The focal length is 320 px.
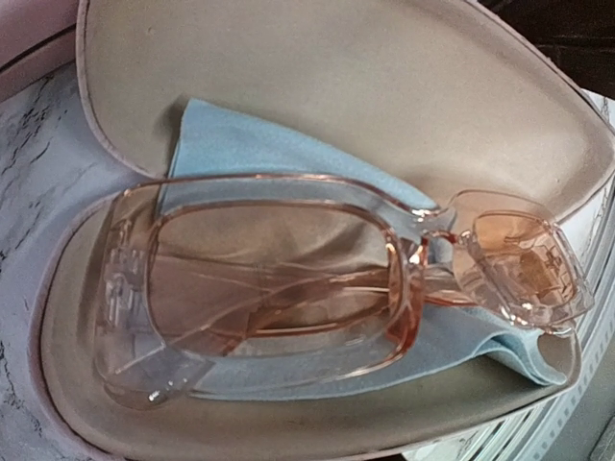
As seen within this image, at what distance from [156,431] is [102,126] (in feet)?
0.239

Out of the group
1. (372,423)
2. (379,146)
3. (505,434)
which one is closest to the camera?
(372,423)

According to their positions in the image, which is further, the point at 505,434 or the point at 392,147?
the point at 505,434

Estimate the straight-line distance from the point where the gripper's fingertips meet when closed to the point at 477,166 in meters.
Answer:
0.092

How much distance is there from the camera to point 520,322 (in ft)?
0.241

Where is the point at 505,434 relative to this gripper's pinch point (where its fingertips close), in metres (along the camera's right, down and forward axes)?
(0.117, 0.068, 0.056)

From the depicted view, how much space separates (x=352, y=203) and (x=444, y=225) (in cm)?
2.8

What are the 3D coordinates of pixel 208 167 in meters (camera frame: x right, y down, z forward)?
(-0.026, -0.017, 0.076)

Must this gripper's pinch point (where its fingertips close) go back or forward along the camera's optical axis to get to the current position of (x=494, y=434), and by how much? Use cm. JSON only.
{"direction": "forward", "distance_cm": 5.1}

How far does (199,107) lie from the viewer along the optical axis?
7.1cm

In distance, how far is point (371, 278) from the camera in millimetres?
83

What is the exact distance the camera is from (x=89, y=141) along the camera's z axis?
0.071 meters

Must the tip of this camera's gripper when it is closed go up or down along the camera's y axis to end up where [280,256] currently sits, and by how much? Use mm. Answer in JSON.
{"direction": "up", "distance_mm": 48}

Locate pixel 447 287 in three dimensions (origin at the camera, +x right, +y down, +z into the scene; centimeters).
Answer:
(3.6, 1.4, 8.1)

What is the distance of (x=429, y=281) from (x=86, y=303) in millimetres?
88

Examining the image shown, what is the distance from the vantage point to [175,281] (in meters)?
0.073

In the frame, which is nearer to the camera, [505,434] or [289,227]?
[289,227]

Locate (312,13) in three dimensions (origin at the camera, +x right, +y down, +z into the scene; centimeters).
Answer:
(0.0, -5.0, 6.2)

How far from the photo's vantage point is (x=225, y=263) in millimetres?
78

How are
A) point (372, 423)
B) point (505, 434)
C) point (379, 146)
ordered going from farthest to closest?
point (505, 434) > point (379, 146) > point (372, 423)

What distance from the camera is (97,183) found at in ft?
0.238

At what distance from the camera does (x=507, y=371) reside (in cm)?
7.5

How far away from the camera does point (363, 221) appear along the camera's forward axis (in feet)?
0.266

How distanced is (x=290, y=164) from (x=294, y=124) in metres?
0.012

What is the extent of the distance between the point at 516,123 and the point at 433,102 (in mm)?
32
